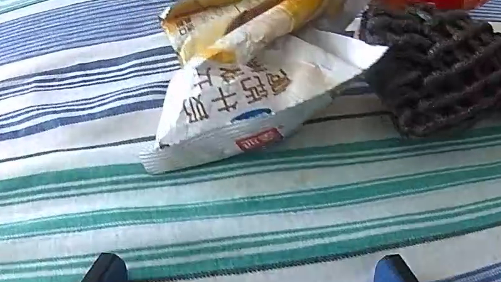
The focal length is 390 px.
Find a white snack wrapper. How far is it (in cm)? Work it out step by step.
Position in the image: (221, 110)
Edges: (159, 124), (376, 60)
Size in the image = sqrt((376 - 159)^2 + (124 - 60)^2) = 226 px
Real size ≈ 7.7 cm
Depth = focal length * real size / size in the image = 390 * 7.7 / 226 = 13.3 cm
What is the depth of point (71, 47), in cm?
19.0
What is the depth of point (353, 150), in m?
0.149
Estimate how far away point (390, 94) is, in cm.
13.1
